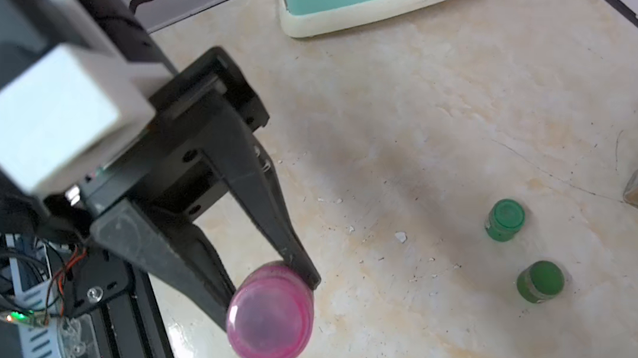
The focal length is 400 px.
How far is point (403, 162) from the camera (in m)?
0.480
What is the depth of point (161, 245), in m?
0.162
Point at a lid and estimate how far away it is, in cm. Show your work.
Position in the image: (270, 315)
Opposite edges: (240, 286), (303, 349)
Size in pixels = sqrt((303 - 240)**2 + (349 - 286)**2) = 89 px
Actual size ~ 3.4 cm
Depth = focal length * actual size / size in pixels = 400 * 3.4 / 89 = 15.3 cm
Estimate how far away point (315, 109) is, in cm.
51.9
